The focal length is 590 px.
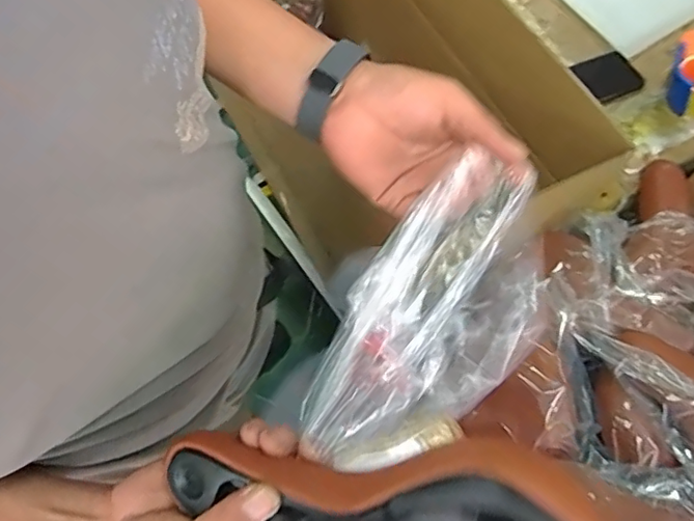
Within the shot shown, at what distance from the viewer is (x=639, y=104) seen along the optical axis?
3.026 ft

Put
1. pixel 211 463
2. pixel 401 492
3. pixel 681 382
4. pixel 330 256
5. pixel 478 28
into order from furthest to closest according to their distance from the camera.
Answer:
pixel 330 256, pixel 478 28, pixel 681 382, pixel 211 463, pixel 401 492

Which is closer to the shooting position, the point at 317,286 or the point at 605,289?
the point at 605,289

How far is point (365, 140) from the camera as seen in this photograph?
1.306 ft

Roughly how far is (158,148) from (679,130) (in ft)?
2.78

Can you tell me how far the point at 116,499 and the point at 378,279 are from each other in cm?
21.4

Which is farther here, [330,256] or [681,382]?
[330,256]

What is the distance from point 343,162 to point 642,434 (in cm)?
49.1

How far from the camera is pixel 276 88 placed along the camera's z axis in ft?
1.39

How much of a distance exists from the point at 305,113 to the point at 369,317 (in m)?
0.15

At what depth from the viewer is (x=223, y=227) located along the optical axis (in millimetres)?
374

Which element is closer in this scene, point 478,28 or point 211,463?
point 211,463

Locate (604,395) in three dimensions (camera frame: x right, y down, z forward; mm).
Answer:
(297, 157, 692)

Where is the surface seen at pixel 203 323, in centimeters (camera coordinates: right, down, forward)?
(-9.6, 4.2, 39.2)

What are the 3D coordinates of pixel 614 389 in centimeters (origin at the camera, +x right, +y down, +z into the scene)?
(30.7, 14.8, 68.8)

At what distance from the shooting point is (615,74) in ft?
3.08

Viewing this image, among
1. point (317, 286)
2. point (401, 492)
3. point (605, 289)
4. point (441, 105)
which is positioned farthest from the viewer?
point (317, 286)

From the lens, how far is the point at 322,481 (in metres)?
0.34

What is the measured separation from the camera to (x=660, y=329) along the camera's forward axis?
71.0cm

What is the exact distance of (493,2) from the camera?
847mm

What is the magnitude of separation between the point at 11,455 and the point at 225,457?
0.384 ft

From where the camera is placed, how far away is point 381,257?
37.4 cm

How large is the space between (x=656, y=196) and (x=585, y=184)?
16.5cm
